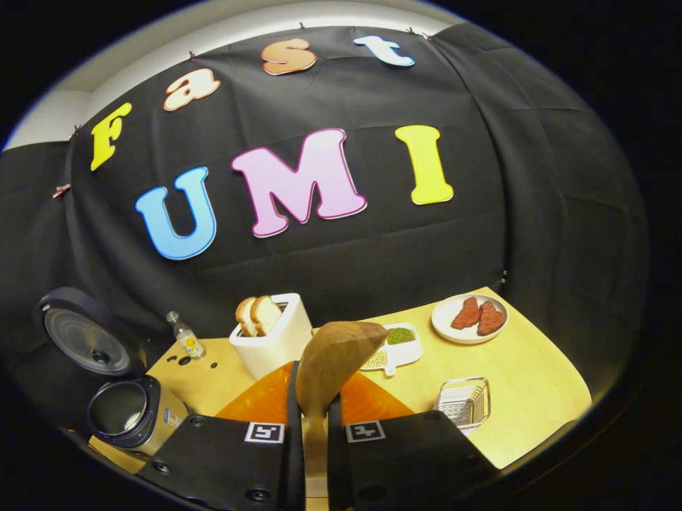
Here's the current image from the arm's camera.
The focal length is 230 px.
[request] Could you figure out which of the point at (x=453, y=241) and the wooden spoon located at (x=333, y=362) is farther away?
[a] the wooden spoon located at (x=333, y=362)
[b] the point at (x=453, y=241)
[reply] b
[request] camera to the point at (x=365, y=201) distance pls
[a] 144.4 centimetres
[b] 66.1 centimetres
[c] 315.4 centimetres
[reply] b
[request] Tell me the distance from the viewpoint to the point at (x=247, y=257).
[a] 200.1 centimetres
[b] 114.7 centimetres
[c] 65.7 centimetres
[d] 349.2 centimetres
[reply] c
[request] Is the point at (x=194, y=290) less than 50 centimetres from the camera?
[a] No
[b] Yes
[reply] a
